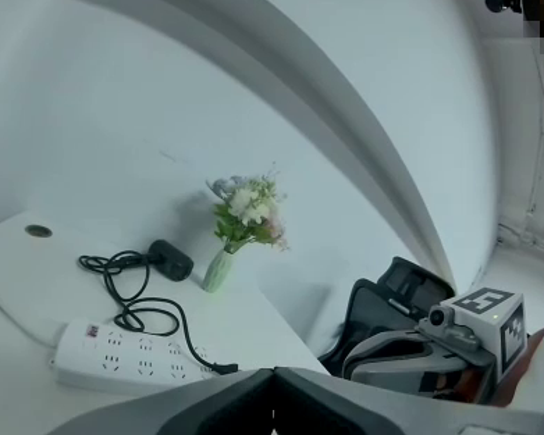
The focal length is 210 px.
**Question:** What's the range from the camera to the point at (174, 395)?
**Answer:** The camera is 2.3 inches from the point at (174, 395).

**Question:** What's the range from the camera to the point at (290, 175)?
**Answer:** The camera is 29.7 inches from the point at (290, 175).

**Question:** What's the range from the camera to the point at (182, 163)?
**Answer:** The camera is 22.9 inches from the point at (182, 163).

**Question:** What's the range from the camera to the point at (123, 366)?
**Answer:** The camera is 7.0 inches from the point at (123, 366).

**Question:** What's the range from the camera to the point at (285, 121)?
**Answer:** The camera is 27.4 inches from the point at (285, 121).

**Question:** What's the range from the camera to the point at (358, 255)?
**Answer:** The camera is 41.5 inches from the point at (358, 255).

